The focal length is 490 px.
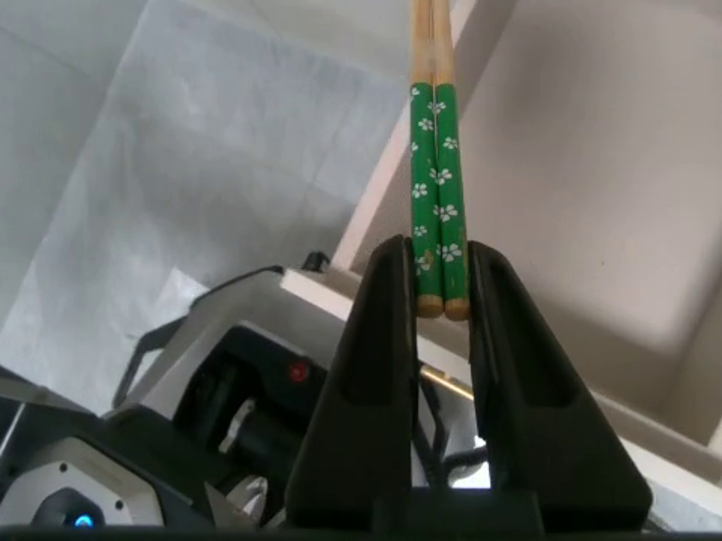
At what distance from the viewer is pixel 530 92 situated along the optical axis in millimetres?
559

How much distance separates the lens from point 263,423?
76.5cm

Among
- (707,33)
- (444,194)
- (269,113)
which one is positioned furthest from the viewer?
(269,113)

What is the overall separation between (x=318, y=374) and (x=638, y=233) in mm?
471

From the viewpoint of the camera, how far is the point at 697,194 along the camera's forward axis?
0.503 metres

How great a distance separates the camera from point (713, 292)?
466 mm

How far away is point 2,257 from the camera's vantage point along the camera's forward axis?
1.171m

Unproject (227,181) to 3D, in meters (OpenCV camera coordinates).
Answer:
(-0.285, -0.194, 1.086)

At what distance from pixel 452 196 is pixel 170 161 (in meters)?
1.123

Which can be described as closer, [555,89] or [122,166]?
[555,89]

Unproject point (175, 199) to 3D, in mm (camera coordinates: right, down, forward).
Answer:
(-411, -159, 1127)

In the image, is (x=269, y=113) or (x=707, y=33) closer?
(x=707, y=33)

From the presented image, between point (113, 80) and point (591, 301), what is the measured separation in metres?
1.157

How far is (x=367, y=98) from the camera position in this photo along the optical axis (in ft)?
3.250

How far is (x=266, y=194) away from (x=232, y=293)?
1.089 feet

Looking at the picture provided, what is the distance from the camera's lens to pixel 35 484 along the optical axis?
318 millimetres

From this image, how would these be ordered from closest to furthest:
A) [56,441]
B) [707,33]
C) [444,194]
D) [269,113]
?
[444,194], [56,441], [707,33], [269,113]

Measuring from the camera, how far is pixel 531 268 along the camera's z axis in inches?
21.62

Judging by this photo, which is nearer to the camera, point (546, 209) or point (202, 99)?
point (546, 209)

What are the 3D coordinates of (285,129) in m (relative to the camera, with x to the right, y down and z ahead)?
(-0.157, -0.296, 1.046)

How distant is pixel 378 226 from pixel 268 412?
1.449 ft

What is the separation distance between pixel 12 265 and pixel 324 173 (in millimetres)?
780

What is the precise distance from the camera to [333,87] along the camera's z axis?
39.99 inches
